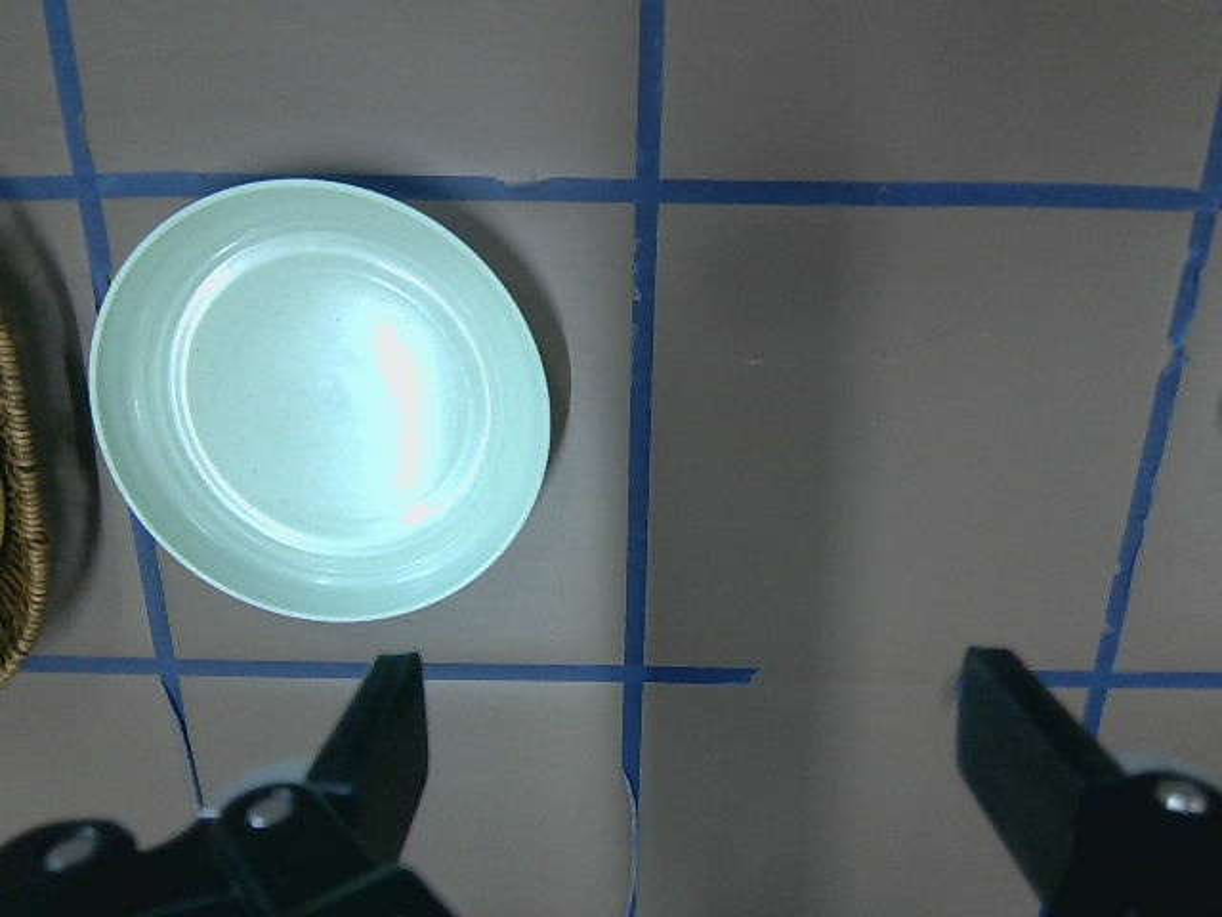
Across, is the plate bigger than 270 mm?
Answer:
Nope.
